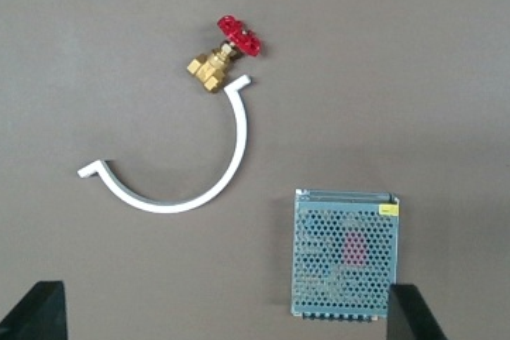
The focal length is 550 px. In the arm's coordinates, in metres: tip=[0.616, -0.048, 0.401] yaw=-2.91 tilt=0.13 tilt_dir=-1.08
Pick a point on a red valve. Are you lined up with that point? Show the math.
Red valve: at (233, 28)
Going straight down, the gripper lands at: (266, 182)
Error right in the image ≈ -0.028 m
Error up in the image ≈ 0.153 m
Image right, in the arm's axes = (cos(yaw), sin(yaw)) = (cos(-2.91), sin(-2.91)) = (-0.973, -0.230)
Image up, in the arm's axes = (-sin(yaw), cos(yaw)) = (0.230, -0.973)
Move = error right · image right + error up · image up = -0.028 · (-0.973, -0.230) + 0.153 · (0.230, -0.973) = (0.062, -0.142) m
New position = tip + move = (0.616, -0.048) + (0.062, -0.142) = (0.678, -0.190) m
Length of the move = √(0.062² + (-0.142)²) = 0.155 m
Lined up (within 0.02 m)? 0.155 ≥ 0.02, so no
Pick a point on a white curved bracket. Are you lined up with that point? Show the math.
White curved bracket: at (102, 170)
Going straight down, the gripper lands at: (266, 182)
Error right in the image ≈ -0.166 m
Error up in the image ≈ 0.018 m
Image right, in the arm's axes = (cos(yaw), sin(yaw)) = (cos(-2.91), sin(-2.91)) = (-0.973, -0.230)
Image up, in the arm's axes = (-sin(yaw), cos(yaw)) = (0.230, -0.973)
Move = error right · image right + error up · image up = -0.166 · (-0.973, -0.230) + 0.018 · (0.230, -0.973) = (0.166, 0.021) m
New position = tip + move = (0.616, -0.048) + (0.166, 0.021) = (0.782, -0.027) m
Length of the move = √(0.166² + 0.021²) = 0.167 m
Lined up (within 0.02 m)? 0.167 ≥ 0.02, so no
